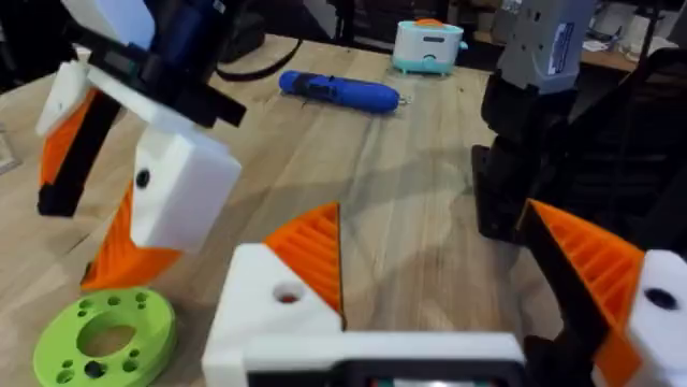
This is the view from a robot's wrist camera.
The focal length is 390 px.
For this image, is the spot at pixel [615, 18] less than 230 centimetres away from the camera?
Yes
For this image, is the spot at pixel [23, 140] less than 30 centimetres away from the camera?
No
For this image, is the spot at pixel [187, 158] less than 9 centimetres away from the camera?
No
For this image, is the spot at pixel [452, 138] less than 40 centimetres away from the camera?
No
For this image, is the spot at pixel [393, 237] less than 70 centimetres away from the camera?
Yes
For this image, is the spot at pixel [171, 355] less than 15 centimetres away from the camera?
No
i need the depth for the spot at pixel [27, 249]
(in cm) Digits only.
35.3
